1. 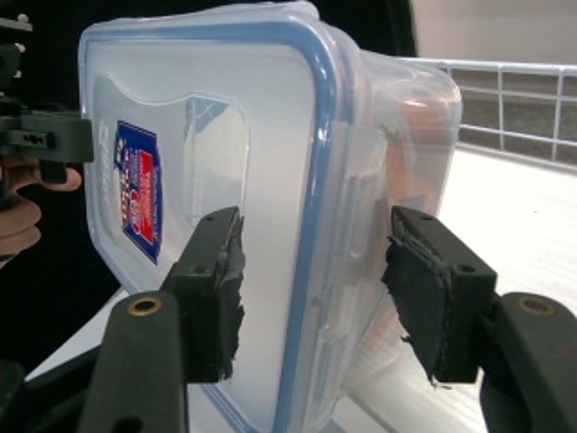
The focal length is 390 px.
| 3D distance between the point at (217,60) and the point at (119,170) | 6 inches. |
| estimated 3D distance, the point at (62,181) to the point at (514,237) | 16 inches. |
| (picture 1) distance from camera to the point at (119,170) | 9 inches. |
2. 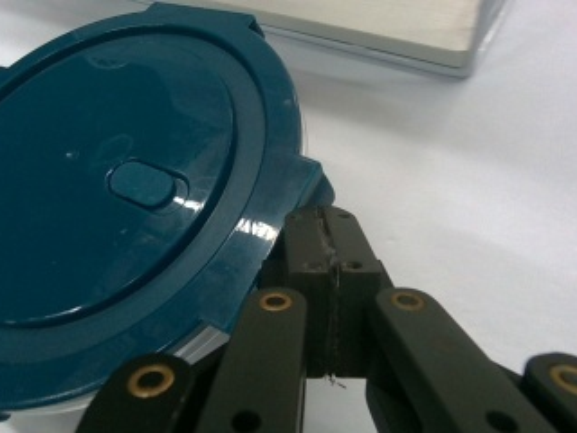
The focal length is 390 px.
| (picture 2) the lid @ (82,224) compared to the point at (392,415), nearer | The point at (392,415). |
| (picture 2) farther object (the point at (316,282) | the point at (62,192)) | The point at (62,192). |
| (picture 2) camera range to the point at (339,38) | 8 inches. |
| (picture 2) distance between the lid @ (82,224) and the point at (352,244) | 4 inches. |
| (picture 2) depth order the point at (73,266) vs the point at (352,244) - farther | The point at (73,266). |
